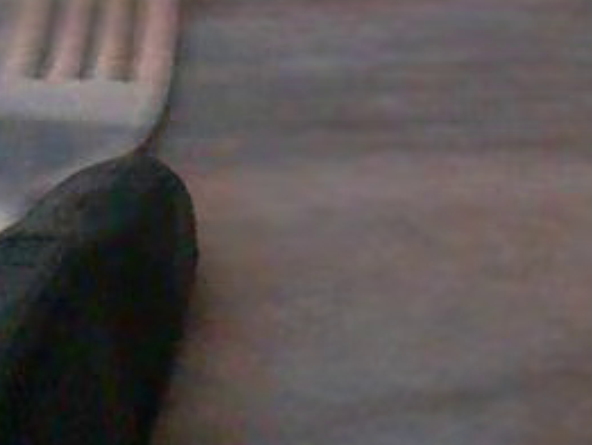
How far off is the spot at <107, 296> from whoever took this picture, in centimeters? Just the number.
8.0
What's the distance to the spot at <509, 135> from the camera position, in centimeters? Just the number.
11.4
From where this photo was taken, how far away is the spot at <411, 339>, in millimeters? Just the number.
97
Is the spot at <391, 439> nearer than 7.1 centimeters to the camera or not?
No
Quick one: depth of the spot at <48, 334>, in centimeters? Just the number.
7.0
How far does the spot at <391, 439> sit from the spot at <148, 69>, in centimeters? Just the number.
6.1
